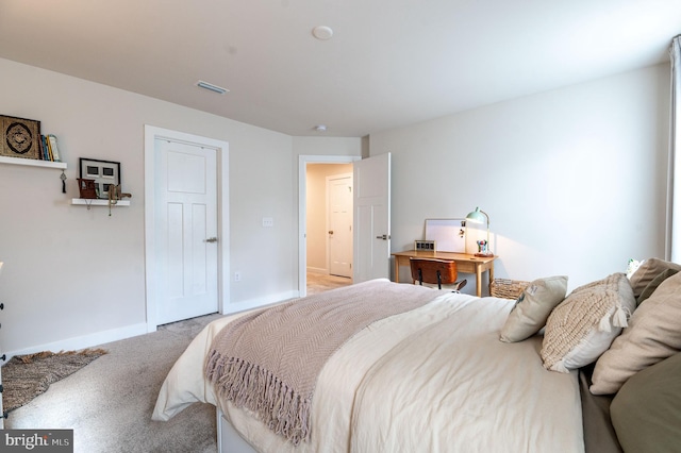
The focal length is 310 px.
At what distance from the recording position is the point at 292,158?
4555 millimetres

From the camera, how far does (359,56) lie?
7.82 feet

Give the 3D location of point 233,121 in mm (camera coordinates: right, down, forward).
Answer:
(-1353, -1326, 3873)

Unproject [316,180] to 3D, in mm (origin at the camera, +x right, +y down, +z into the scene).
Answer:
(-527, -1020, 6742)

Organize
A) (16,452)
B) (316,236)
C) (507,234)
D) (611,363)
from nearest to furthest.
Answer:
(611,363) → (16,452) → (507,234) → (316,236)

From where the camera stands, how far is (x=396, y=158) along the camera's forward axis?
4.20 metres

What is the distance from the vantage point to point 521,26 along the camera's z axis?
2.03 metres

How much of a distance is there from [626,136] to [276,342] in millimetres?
3403

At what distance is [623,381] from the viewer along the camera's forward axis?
0.76m

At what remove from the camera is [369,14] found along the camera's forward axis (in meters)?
1.90

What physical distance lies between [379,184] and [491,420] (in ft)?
11.7

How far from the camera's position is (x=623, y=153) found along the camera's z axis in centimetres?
273

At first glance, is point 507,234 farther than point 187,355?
Yes

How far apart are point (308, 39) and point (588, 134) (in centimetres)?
270

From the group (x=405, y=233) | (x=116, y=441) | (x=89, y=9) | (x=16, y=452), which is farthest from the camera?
(x=405, y=233)

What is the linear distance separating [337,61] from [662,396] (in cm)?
256

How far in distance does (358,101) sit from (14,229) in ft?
10.6

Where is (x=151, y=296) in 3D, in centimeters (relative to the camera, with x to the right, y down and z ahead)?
(-197, 73, 319)

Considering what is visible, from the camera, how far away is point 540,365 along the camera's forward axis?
3.09 ft

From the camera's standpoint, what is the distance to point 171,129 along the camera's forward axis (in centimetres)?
334

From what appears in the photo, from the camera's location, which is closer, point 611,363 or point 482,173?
point 611,363

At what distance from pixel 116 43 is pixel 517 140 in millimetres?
3670
